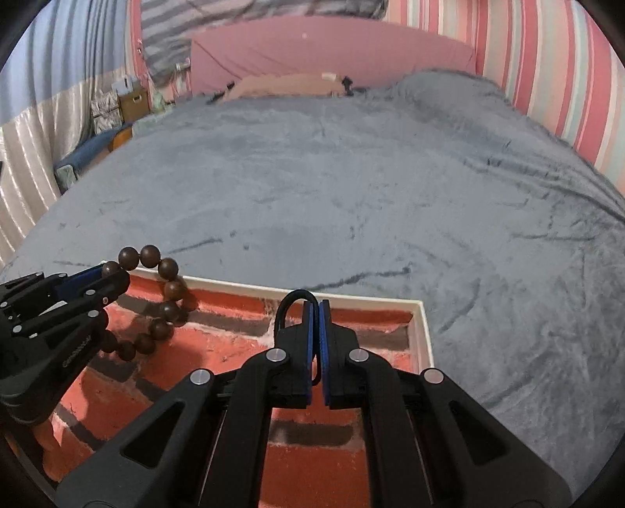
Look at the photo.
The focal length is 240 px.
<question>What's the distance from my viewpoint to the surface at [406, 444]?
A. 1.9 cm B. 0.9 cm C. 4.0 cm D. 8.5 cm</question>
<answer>C.</answer>
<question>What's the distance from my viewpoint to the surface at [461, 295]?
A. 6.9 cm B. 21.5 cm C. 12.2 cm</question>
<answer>B.</answer>
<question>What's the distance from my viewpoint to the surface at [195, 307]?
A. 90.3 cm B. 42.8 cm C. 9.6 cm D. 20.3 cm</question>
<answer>D.</answer>
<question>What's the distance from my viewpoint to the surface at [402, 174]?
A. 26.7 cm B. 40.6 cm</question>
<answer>B.</answer>
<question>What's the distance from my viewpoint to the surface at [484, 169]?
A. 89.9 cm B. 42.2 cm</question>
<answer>B.</answer>
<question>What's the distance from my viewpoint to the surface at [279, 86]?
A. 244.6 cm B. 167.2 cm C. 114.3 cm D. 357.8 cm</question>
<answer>C.</answer>
